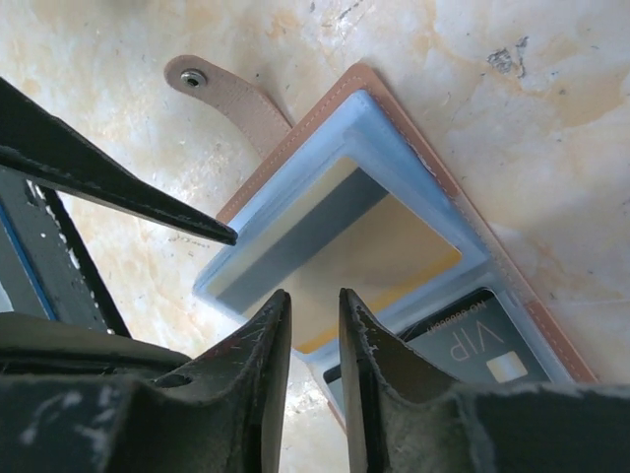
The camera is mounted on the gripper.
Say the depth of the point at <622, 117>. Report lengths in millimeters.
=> I'd say 115 mm.
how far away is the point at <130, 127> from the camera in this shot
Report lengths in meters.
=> The point at <130, 127> sits about 0.237 m away.
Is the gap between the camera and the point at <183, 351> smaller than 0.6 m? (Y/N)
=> Y
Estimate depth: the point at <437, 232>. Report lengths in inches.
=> 5.7 in or so.
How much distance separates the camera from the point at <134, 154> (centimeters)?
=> Maybe 24.0 cm.
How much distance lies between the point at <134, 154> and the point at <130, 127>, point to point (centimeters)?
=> I'd say 1.4 cm.
